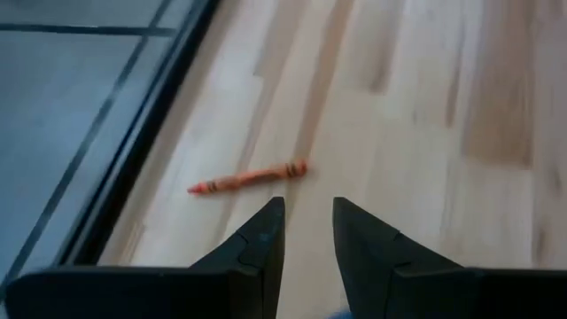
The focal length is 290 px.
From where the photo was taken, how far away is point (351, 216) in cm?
8.6

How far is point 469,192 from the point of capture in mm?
172

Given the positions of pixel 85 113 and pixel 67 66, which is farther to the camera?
pixel 67 66

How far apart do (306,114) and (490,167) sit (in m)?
0.126

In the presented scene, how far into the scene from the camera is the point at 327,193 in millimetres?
195

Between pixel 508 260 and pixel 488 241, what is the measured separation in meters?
0.012

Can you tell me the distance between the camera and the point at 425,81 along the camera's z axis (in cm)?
20.8

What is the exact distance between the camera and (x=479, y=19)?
217 millimetres

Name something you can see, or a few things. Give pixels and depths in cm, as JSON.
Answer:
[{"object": "orange crayon", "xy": [247, 178], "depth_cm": 20.9}]

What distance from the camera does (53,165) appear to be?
5.062ft

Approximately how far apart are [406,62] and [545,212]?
0.131m

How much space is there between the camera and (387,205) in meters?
0.181

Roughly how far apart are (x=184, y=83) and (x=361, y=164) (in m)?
0.183

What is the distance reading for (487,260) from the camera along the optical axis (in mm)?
156

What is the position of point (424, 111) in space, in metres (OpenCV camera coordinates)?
(0.097, -0.035, 0.199)

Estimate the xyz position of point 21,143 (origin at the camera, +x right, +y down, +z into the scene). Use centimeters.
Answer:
(-155.0, -10.5, 167.0)

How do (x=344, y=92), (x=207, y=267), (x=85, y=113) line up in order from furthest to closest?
(x=85, y=113), (x=344, y=92), (x=207, y=267)
